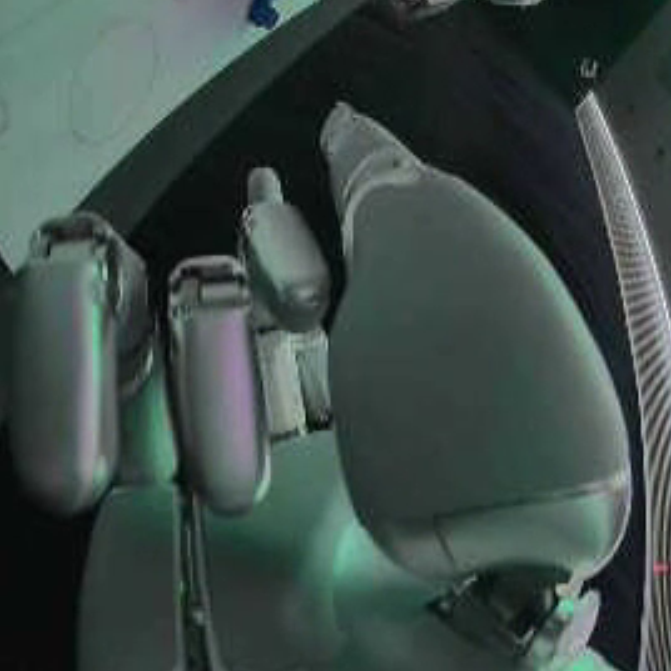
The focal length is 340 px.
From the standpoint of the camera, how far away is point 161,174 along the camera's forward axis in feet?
0.858

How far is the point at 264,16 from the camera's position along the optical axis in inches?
8.52

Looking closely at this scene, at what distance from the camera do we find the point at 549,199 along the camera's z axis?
144.9 centimetres

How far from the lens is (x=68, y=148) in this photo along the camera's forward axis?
139 millimetres

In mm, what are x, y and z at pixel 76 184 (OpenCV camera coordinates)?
(-157, -61, 161)

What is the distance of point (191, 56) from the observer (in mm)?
190

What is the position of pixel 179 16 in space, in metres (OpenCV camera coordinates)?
(-0.099, -0.145, 0.151)

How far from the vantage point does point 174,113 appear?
0.226 m

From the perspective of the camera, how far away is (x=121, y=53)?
13.1cm

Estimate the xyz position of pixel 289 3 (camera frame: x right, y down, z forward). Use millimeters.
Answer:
(-54, -267, 273)

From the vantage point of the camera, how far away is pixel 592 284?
4.632 ft

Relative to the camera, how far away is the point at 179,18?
0.502ft
